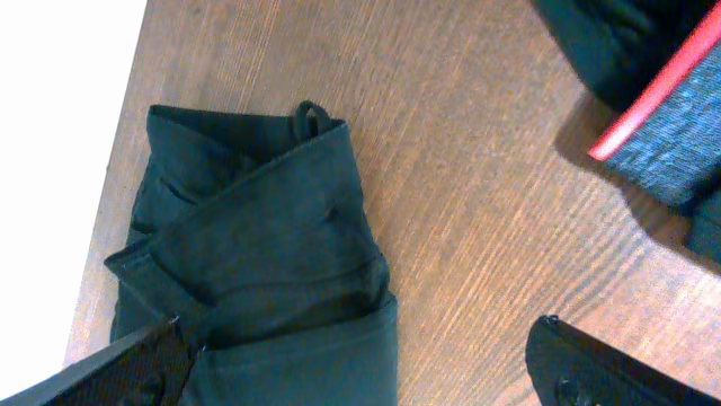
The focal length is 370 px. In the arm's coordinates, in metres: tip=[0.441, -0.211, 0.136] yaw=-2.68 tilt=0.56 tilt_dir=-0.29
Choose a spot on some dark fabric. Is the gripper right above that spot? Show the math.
Dark fabric: pixel (620, 35)
Going straight down, the gripper lands at: (455, 246)
Gap right in the picture ≈ 0.079 m
Gap up in the picture ≈ 0.112 m
Picture right, in the arm's axes = (cos(yaw), sin(yaw)) = (cos(-2.68), sin(-2.68)) = (-0.895, -0.445)
Picture up, in the arm's axes = (-sin(yaw), cos(yaw)) = (0.445, -0.895)
Move = gap right × picture right + gap up × picture up = 0.079 × (-0.895, -0.445) + 0.112 × (0.445, -0.895) = (-0.021, -0.135) m
New position = tip + move = (0.441, -0.211) + (-0.021, -0.135) = (0.420, -0.346) m
Distance to move = √((-0.021)² + (-0.135)²) = 0.137 m
Lined up (within 0.02 m)? 0.137 ≥ 0.02, so no
